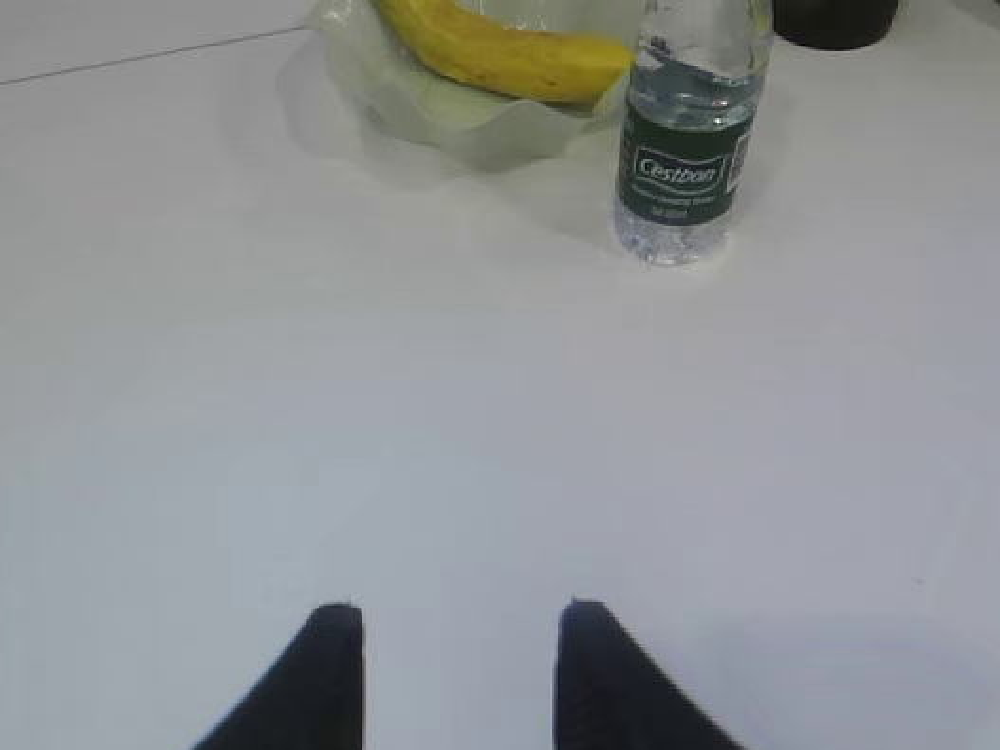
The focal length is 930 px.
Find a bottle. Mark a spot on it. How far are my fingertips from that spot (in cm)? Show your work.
Where the fingertips would meet: at (458, 670), depth ≈ 12.0 cm
Bottle: at (703, 48), depth ≈ 39.6 cm
Forward = object depth - fingertip depth = 39.6 - 12.0 = 27.6 cm
Right of the fingertips ≈ 10.8 cm
Down from the fingertips ≈ -19.0 cm
Distance = √(forward² + right² + down²) = √(27.6² + 10.8² + (-19.0)²) = 35.2 cm
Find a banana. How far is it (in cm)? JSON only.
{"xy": [460, 42], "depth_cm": 57.6}
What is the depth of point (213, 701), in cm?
35.0
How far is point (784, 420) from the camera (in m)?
0.41
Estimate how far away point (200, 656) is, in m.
0.36
